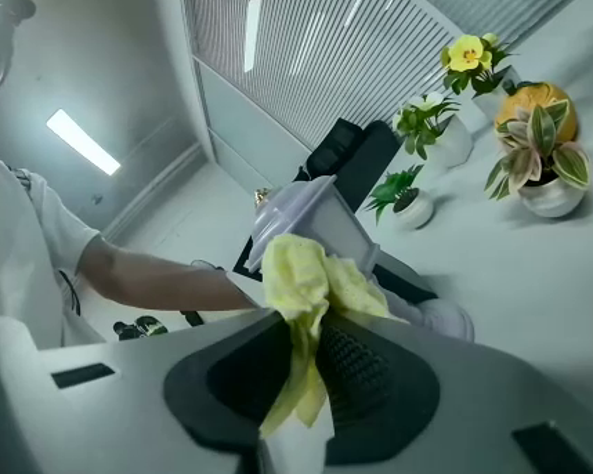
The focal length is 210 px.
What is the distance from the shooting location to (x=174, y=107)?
2.22 m

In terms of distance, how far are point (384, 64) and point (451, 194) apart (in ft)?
2.27

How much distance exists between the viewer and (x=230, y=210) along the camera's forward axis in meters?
3.38

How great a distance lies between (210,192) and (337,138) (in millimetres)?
2908

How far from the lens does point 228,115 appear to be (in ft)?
5.84

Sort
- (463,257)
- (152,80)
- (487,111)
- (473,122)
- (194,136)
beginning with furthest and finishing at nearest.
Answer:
1. (194,136)
2. (152,80)
3. (473,122)
4. (487,111)
5. (463,257)

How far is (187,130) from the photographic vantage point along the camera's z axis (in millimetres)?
2716

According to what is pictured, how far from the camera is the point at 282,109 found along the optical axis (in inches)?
48.39

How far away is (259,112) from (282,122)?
0.24m

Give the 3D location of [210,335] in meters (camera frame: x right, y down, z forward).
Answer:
(-0.032, 0.038, 0.075)

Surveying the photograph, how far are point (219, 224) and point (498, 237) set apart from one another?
3463 mm

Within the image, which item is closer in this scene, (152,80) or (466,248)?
(466,248)

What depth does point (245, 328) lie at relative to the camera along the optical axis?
0.08 metres

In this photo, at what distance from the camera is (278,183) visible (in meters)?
2.29

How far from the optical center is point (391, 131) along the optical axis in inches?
30.62

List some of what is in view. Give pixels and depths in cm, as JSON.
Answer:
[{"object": "lamp", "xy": [304, 213], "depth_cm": 10.7}, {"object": "cloth", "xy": [308, 279], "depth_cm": 10.4}]

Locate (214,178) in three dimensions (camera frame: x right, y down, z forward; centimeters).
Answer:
(-142.0, -97.5, 338.1)

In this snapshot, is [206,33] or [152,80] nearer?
[206,33]
